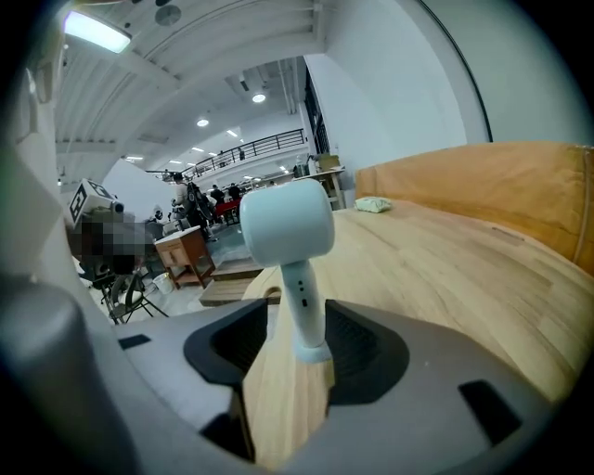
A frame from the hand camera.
Question: Depth-wise, how much farther is the spot at x=409, y=220 than the spot at x=381, y=289 (cm)?
Answer: 24.5 cm

Question: Does the standing handheld fan at x=287, y=232 appear deeper in the image than the spot at x=416, y=200? Write 1 for yes and 0 for no.
Answer: 0

Question: How far does the camera sit from the spot at x=331, y=117 (cm)?
Answer: 184.1 cm

Question: Can you see whether the spot at x=325, y=294 or the spot at x=356, y=224 is farther from the camera?
Answer: The spot at x=356, y=224

